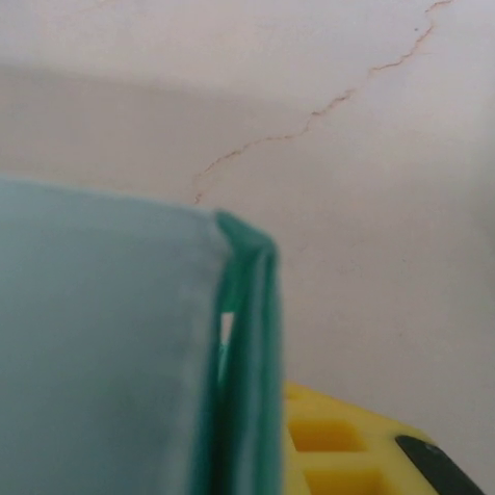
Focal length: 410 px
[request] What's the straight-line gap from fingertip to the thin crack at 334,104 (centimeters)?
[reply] 10.3
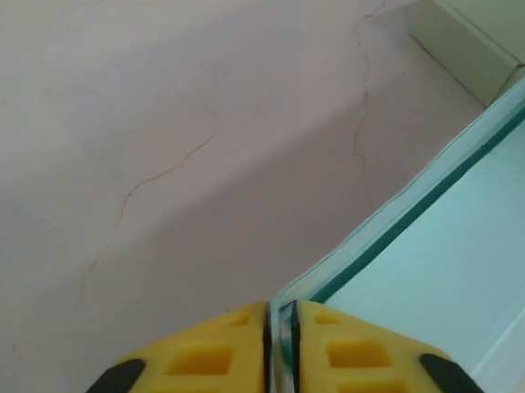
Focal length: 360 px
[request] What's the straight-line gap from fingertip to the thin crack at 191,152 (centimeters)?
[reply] 17.9
